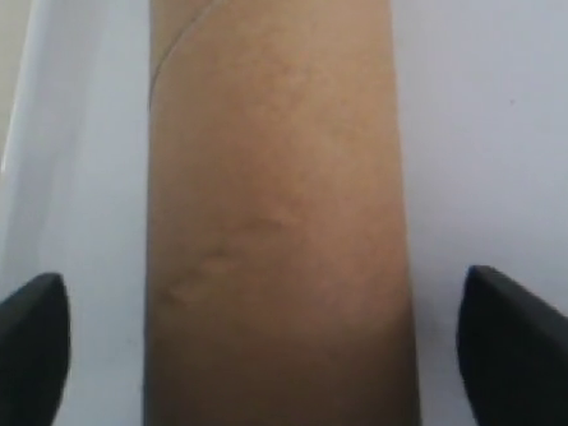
Distance from the end of the fingers to the brown cardboard tube, please. Roughly is fine.
3 centimetres

